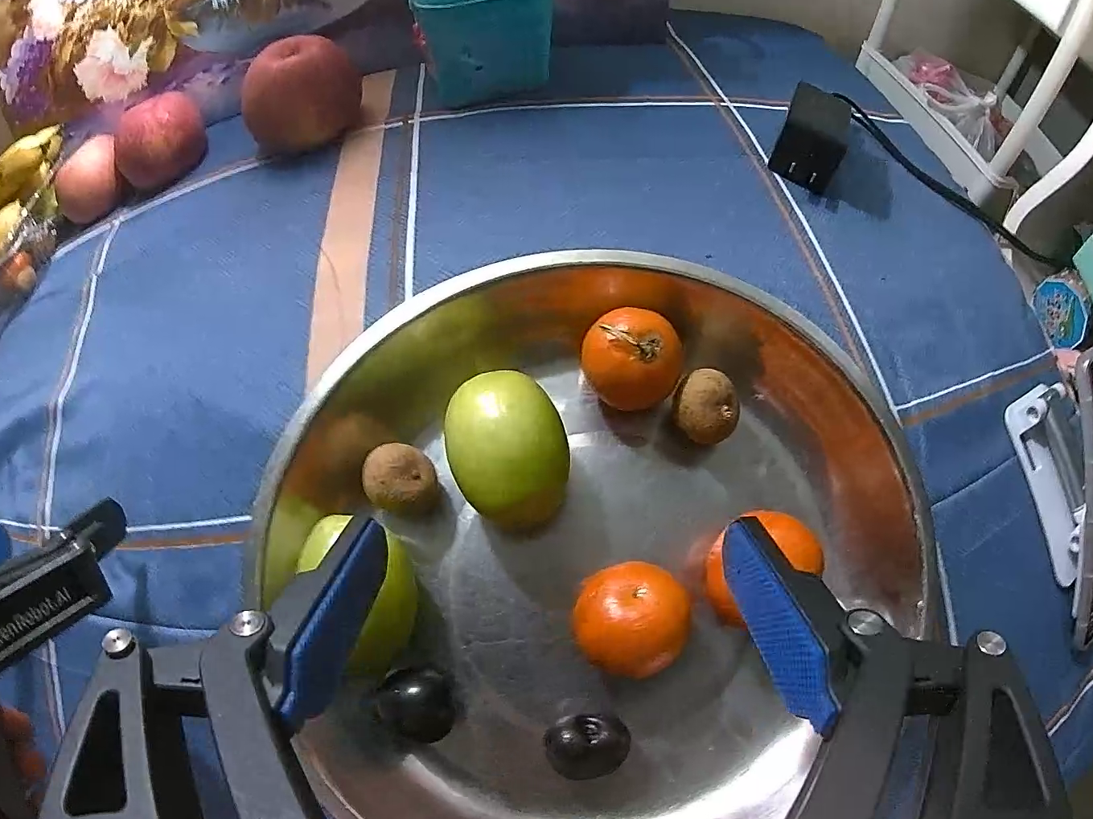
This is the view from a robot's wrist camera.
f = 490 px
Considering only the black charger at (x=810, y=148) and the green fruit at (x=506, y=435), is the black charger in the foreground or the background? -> the background
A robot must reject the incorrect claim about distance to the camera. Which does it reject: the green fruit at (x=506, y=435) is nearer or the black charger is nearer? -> the black charger is nearer
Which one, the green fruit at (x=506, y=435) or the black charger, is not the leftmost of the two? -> the black charger
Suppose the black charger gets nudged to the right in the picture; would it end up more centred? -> no
